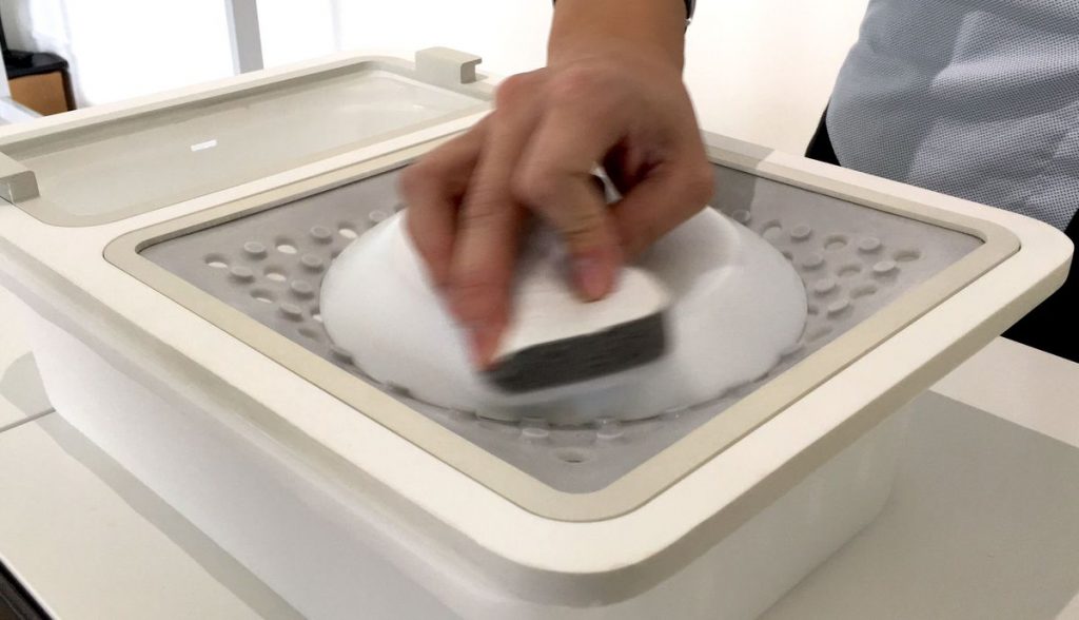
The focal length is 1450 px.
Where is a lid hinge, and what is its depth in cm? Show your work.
Position in the image: (446, 65)
Endpoints: (415, 62), (475, 70)
Size in pixels = √((475 − 415)² + (70 − 62)²) = 61 px
Real size ≈ 3.5 cm
Depth = focal length × real size / size in pixels = 1450 × 3.5 / 61 = 83.2 cm
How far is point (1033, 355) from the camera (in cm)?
74.8
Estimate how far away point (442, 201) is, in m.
0.570
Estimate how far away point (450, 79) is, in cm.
84.7
